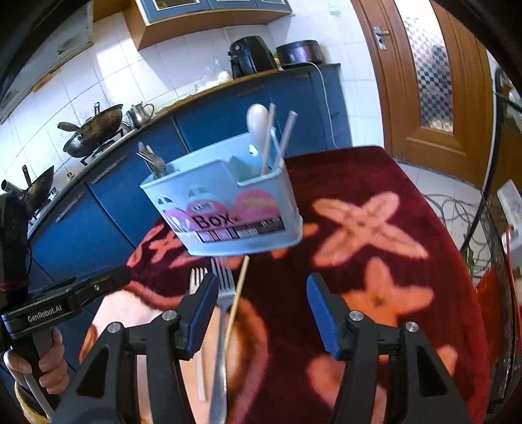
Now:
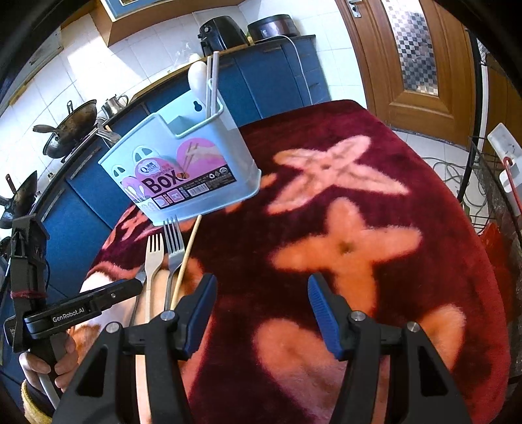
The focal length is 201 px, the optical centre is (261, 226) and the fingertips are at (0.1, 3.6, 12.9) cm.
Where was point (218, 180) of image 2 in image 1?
[269, 227]
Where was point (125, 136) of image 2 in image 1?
[182, 170]
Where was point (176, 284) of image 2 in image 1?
[229, 322]
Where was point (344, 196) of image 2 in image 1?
[377, 256]
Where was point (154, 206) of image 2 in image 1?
[196, 239]
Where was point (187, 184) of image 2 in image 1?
[238, 226]
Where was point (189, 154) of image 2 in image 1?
[247, 201]
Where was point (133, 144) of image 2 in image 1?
[189, 181]
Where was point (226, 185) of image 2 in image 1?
[275, 232]
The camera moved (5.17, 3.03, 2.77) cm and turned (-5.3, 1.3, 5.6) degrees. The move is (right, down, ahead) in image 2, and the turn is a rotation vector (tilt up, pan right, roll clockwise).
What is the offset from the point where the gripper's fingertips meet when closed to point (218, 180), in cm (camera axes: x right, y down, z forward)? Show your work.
Same point in image 1: (269, 227)
Lens distortion: small
Without the rotation = (269, 227) rotated by (5.3, -1.3, -5.6) degrees = (264, 208)
Parallax in x = 264 - 218 = 46 px
Pixels from centre = 264 - 261 = 3 px
Depth = (focal length * move right - pixels from centre * move ahead) / parallax = (201 * 5.17 - 3 * 2.77) / 46 = (1039.17 - 8.31) / 46 = 1030.86 / 46 = 22.4 cm
Right of the camera ≈ -5.0 cm
Down from the camera ≈ -5.3 cm
From the fingertips = (right, down, depth) - fingertips = (-5.0, -5.3, 22.4) - (0.1, 3.6, 12.9) = (-5.1, -8.9, 9.5) cm
Would closing now pinch that exact spot? no
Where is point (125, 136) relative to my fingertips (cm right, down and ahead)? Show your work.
Same point in image 1: (182, 170)
Lens distortion: too large to triangulate
Depth ≈ 16.9 cm
Right of the camera ≈ -15.3 cm
Down from the camera ≈ -10.1 cm
From the fingertips = (right, down, depth) - fingertips = (-15.3, -10.1, 16.9) - (0.1, 3.6, 12.9) = (-15.4, -13.7, 4.0) cm
Would closing now pinch that exact spot? no
